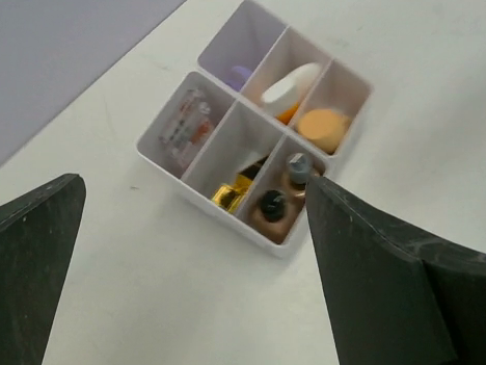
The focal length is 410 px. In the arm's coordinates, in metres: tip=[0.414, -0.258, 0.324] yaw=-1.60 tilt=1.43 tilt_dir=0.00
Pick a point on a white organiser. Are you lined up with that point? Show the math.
White organiser: at (254, 41)
Where the gripper would land if lowered vertically: (255, 312)
Error right in the picture ~ 0.021 m
Error up in the picture ~ 0.260 m
Picture right, in the arm's axes = (cos(yaw), sin(yaw)) = (cos(-1.60), sin(-1.60)) = (-0.029, -1.000)
Picture up, in the arm's axes = (-sin(yaw), cos(yaw)) = (1.000, -0.029)
Move = error right * picture right + error up * picture up = 0.021 * (-0.029, -1.000) + 0.260 * (1.000, -0.029) = (0.259, -0.029) m
Target = tip + move = (0.414, -0.258) + (0.259, -0.029) = (0.673, -0.287) m
Distance to move = sqrt(0.259**2 + (-0.029)**2) = 0.261 m
Lined up (within 0.02 m)? 0.261 >= 0.02, so no
